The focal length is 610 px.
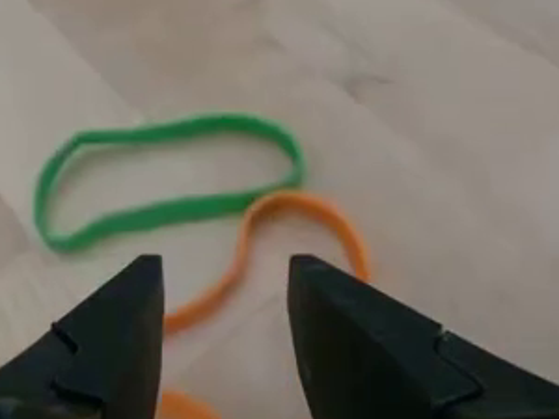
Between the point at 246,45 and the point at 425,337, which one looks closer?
the point at 425,337

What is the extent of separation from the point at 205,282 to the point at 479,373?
85 mm

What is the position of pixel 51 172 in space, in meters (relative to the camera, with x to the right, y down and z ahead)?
(-0.064, -0.010, 0.161)

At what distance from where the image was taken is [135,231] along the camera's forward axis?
153mm

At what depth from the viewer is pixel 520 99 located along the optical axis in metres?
0.171

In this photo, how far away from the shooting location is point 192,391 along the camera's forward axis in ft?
0.434

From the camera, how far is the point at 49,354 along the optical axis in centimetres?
6.5

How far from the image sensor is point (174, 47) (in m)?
0.187

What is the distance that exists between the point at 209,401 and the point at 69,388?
7.6 centimetres

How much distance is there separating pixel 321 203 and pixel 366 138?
2.5cm

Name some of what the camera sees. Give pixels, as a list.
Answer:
- orange band (284, 239)
- green band (163, 181)

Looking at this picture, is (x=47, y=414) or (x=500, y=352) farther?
(x=500, y=352)

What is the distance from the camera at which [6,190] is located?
0.161 m

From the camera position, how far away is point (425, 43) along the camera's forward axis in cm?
18.3

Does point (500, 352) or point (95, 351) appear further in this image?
point (500, 352)

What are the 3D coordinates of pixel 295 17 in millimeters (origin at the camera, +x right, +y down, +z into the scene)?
(4, -61, 191)

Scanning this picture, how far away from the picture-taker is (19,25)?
197mm

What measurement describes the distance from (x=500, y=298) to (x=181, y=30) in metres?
0.120
